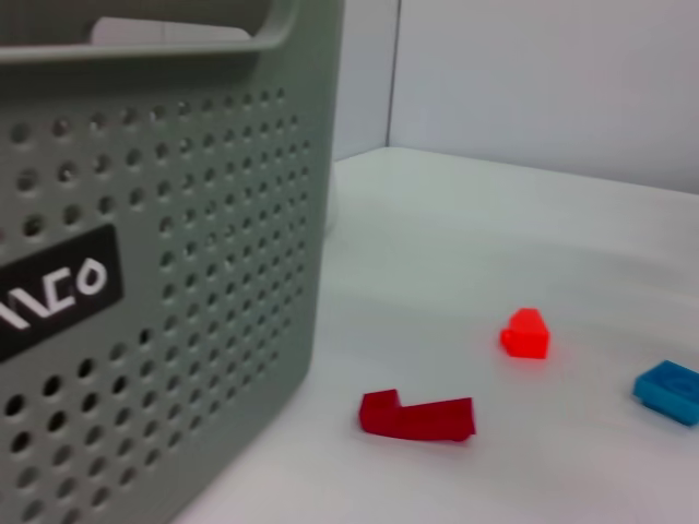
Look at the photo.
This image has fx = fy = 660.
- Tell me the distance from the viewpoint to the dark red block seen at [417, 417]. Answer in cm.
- 28.3 centimetres.
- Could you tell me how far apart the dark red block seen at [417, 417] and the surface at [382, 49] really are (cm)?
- 61.1 centimetres.
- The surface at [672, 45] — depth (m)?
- 0.703 metres.
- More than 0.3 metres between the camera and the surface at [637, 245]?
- Yep.
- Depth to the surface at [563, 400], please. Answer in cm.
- 32.0 centimetres.
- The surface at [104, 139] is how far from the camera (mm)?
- 159 millimetres.
